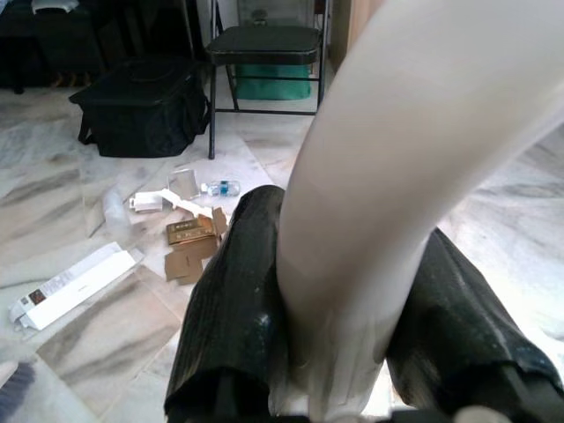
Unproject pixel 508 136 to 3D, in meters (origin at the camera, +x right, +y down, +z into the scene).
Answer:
(0.040, -0.011, 0.060)

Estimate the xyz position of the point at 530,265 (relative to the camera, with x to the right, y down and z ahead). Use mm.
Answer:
(690, 175, 950)

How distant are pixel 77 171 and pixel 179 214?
49.3cm

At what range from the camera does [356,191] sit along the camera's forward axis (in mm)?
66

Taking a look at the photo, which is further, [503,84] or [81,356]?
[81,356]

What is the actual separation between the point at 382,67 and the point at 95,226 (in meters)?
1.169

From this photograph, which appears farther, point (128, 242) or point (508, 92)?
point (128, 242)

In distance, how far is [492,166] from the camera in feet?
0.213

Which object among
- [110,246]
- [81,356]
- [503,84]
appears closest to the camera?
[503,84]

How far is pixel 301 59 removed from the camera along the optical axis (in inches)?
42.33

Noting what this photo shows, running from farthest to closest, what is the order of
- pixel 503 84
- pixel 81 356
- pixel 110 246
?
1. pixel 110 246
2. pixel 81 356
3. pixel 503 84

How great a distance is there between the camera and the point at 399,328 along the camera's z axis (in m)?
0.065

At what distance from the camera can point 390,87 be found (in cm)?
6.3

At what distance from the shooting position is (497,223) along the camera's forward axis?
1.076 meters

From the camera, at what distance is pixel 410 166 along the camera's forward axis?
0.062m

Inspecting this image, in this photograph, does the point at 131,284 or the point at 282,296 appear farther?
the point at 131,284

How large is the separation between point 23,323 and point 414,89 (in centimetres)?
105.2

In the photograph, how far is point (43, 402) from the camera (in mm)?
724

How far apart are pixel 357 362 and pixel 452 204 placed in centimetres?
3.6

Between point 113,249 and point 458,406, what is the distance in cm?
103.9

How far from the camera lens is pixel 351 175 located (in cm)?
6.6

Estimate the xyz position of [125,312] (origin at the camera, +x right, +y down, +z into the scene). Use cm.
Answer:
(-38.1, 27.3, 86.1)

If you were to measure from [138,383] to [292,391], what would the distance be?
819 millimetres
